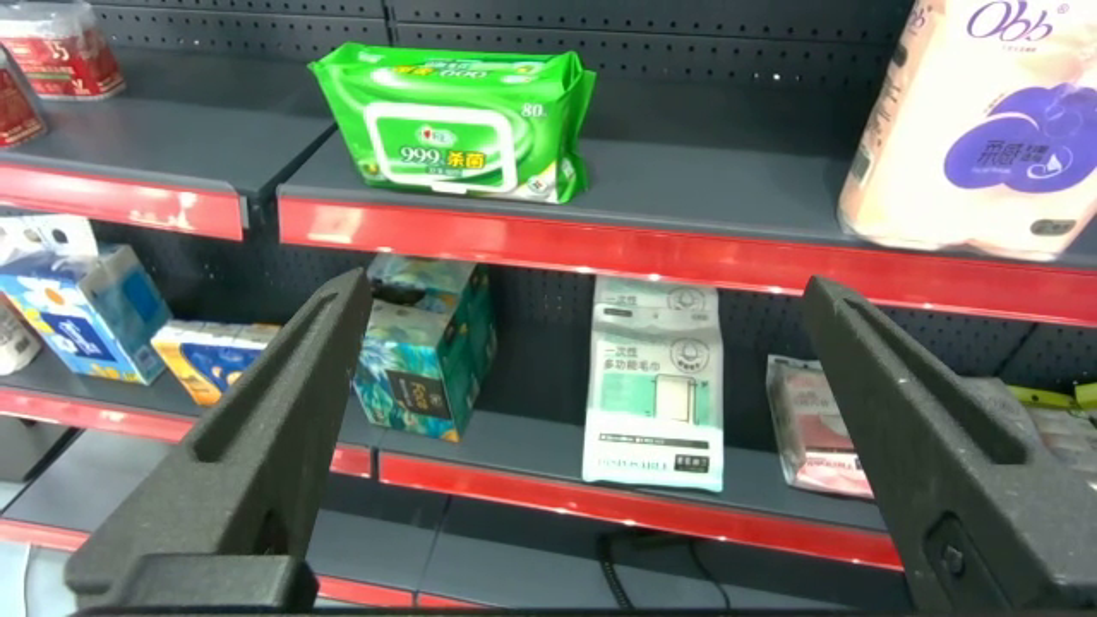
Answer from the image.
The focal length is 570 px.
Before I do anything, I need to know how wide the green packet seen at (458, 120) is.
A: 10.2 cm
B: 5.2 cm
A: 10.2 cm
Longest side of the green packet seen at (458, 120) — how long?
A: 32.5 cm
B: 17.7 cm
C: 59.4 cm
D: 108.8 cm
B: 17.7 cm
